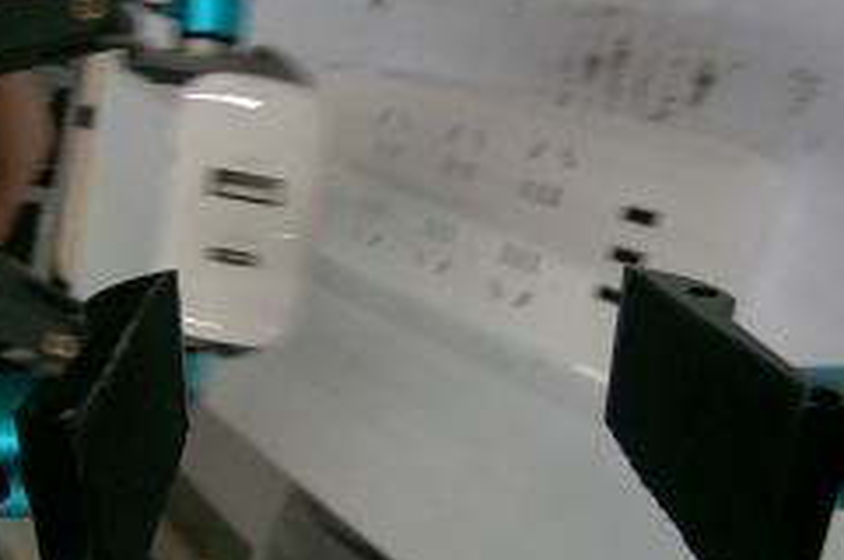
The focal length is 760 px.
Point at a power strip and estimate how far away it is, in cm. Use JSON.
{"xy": [502, 194], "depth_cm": 29.5}
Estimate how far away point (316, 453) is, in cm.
41.2
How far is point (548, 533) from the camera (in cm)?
30.7
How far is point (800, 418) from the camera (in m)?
0.07
